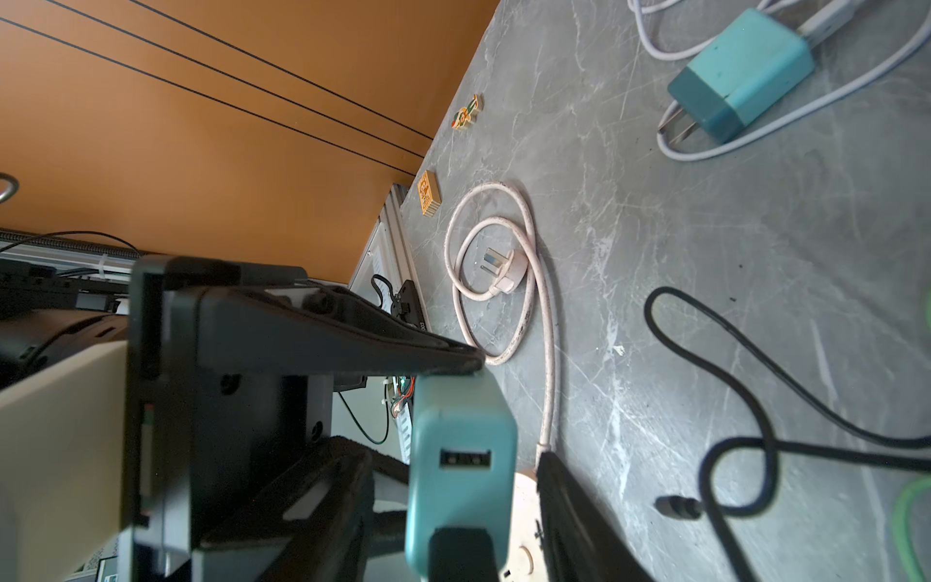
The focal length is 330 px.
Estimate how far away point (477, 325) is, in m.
0.346
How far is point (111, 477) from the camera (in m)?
0.091
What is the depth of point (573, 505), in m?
0.074
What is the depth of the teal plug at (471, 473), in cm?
8.0
